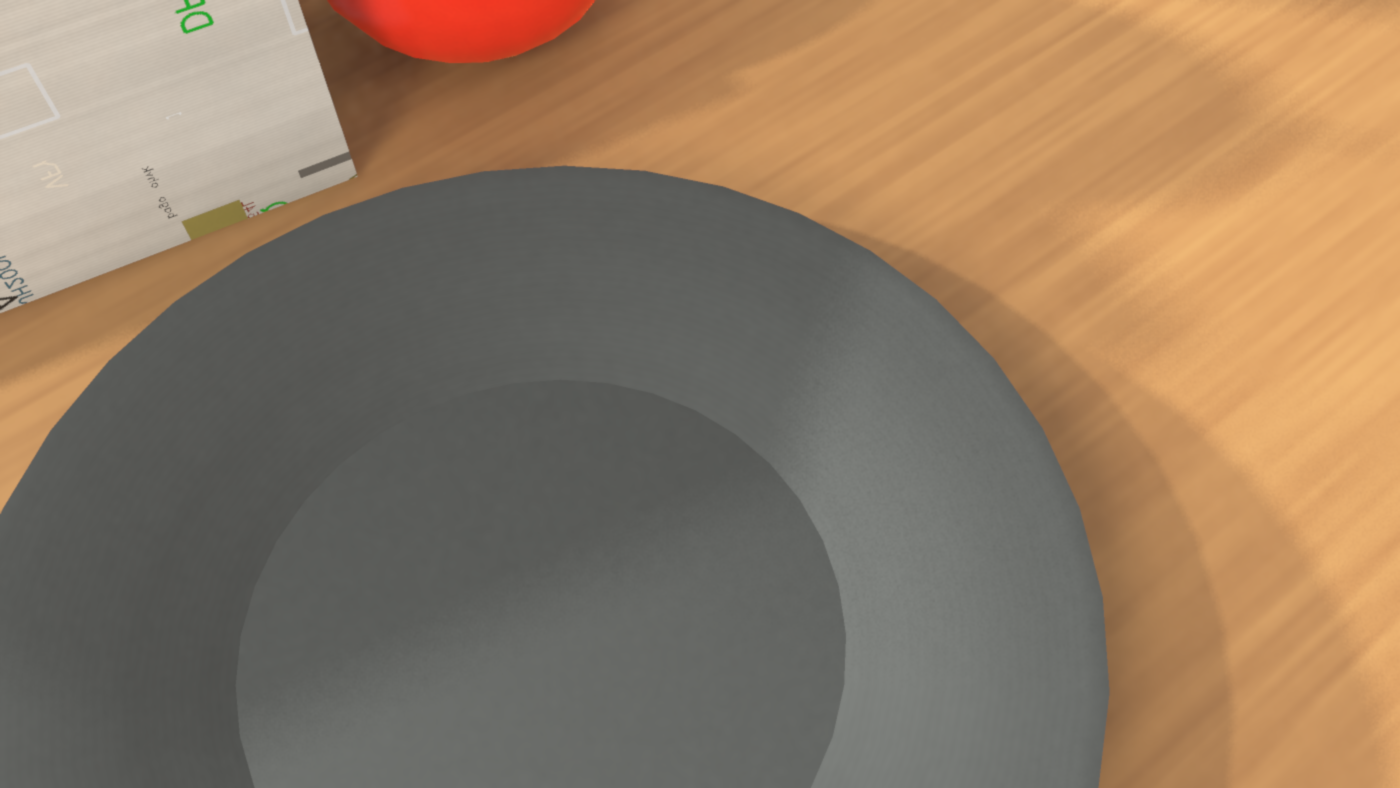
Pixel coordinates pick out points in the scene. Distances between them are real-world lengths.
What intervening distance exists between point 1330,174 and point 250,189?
0.218 m

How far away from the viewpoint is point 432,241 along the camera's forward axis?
0.249 m

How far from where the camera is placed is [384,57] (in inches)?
11.69

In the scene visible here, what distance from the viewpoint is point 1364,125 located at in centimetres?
28.3

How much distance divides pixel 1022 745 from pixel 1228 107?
0.157 m

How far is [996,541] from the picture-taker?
8.54 inches

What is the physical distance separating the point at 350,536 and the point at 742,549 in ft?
0.219

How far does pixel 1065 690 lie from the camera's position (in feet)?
0.658

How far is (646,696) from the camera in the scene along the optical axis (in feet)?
0.706

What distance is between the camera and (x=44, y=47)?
0.222 m

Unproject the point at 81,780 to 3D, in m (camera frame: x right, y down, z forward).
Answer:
(-0.091, 0.057, 0.199)

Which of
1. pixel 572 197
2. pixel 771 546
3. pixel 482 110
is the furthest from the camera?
pixel 482 110

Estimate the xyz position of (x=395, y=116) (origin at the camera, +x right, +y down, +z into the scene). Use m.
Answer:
(-0.065, -0.059, 0.288)

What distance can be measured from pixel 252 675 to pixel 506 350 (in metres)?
0.071

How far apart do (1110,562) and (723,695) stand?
71mm

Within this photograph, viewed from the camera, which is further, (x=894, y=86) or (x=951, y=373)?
(x=894, y=86)

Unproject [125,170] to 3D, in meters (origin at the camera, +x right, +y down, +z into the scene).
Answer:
(-0.106, -0.041, 0.249)

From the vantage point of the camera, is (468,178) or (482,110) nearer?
(468,178)

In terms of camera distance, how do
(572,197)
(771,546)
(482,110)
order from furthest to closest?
(482,110)
(572,197)
(771,546)

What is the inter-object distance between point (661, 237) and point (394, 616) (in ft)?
0.272

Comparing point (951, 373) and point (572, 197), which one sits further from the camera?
point (572, 197)

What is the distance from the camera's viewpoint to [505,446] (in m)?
0.240

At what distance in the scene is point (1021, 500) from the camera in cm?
21.8
